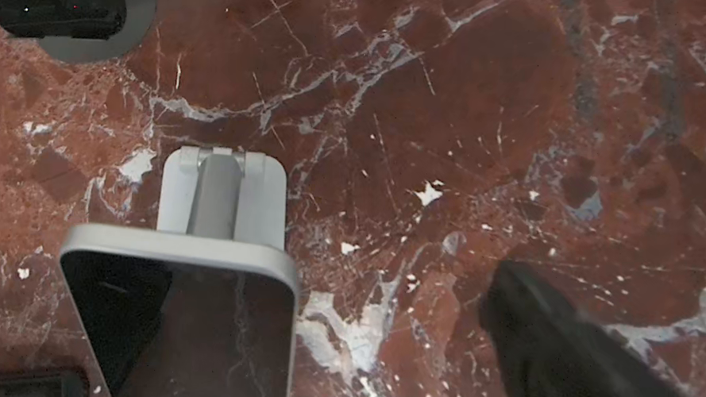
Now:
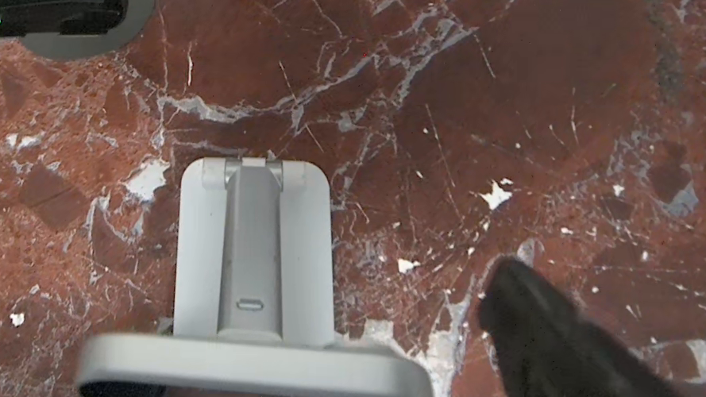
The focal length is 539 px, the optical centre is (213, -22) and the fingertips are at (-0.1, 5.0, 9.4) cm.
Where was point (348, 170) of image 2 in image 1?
[304, 166]
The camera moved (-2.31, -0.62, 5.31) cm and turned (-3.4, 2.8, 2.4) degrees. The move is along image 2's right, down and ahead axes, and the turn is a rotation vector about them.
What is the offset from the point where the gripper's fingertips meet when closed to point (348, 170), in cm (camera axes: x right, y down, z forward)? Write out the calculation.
Match in image 1: (304, 166)
Lens distortion: small
Without the rotation = (304, 166) rotated by (3.4, -2.8, -2.4) degrees = (283, 126)
Parallax in x = 283 - 348 = -65 px
Pixels from centre = 283 - 213 = 70 px
Depth = (focal length * move right - pixels from centre * move ahead) / parallax = (539 * (-2.31) - 70 * 5.31) / (-65) = (-1245.09 - 371.7) / (-65) = -1616.79 / (-65) = 24.9 cm
Right of the camera: about 6.3 cm
Down from the camera: about 8.3 cm
From the fingertips = (right, down, depth) - fingertips = (6.3, 8.3, 24.9) - (-0.1, 5.0, 9.4) = (6.4, 3.3, 15.5) cm
Between the fingers? no
